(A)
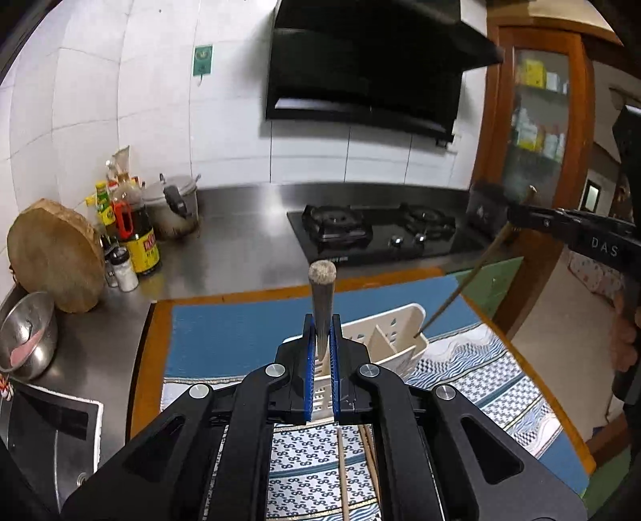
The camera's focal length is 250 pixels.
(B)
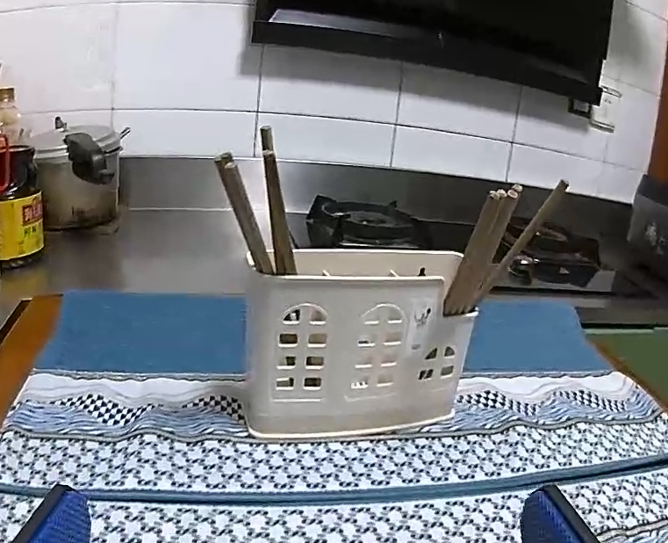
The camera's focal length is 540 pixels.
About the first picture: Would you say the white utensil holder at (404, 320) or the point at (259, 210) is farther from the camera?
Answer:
the point at (259, 210)
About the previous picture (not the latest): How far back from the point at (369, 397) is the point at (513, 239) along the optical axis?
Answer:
91 centimeters
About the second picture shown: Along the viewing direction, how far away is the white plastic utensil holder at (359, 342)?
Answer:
42 centimeters
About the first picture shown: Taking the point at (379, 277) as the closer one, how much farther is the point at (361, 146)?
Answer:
36 centimeters
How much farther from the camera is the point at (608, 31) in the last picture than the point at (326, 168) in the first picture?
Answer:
18 centimeters
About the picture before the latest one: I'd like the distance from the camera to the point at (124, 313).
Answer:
45 centimeters
